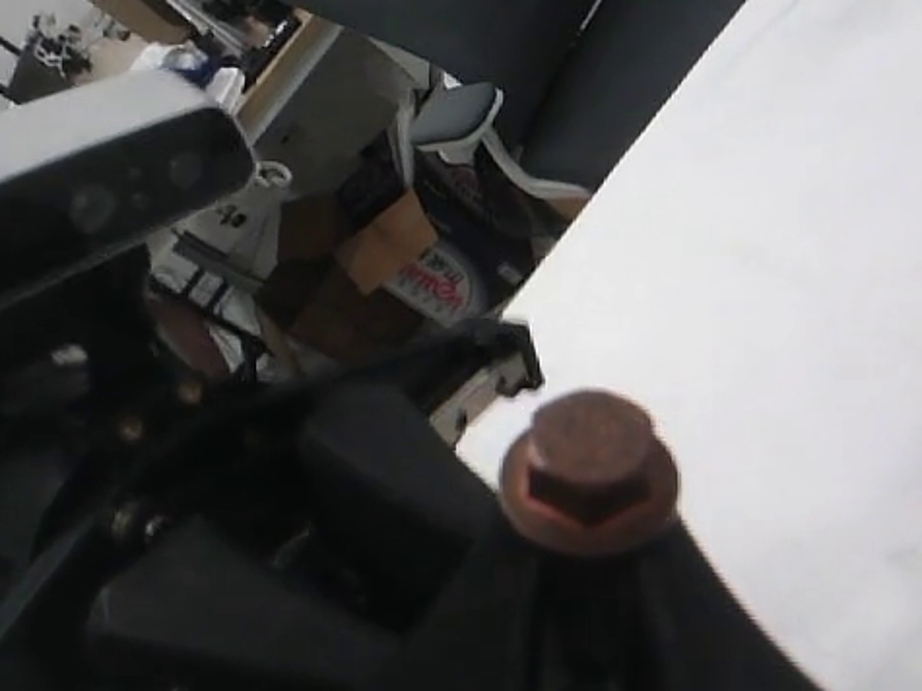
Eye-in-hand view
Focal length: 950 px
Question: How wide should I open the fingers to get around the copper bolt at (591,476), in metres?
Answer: roughly 0.019 meters

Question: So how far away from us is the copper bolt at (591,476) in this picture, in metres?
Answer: Looks like 0.099 meters.

